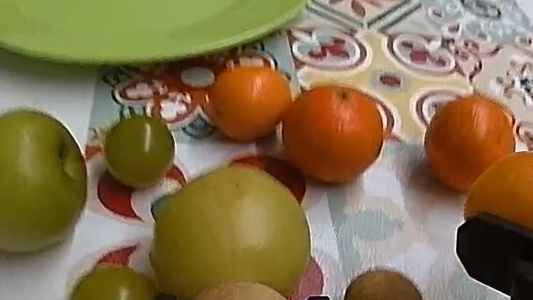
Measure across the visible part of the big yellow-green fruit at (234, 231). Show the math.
Actual size: about 4.7 cm
Opposite edges: (153, 235), (308, 228)
Size in the image = sqrt((308 - 153)^2 + (235 - 228)^2) = 155 px
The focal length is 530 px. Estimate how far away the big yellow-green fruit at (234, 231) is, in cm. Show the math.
Depth = focal length * actual size / size in the image = 530 * 4.7 / 155 = 16.1 cm
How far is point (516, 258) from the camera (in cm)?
11.9
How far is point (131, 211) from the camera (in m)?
0.202
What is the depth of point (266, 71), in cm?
22.1
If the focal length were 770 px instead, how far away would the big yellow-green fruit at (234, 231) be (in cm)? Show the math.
Depth = focal length * actual size / size in the image = 770 * 4.7 / 155 = 23.3 cm
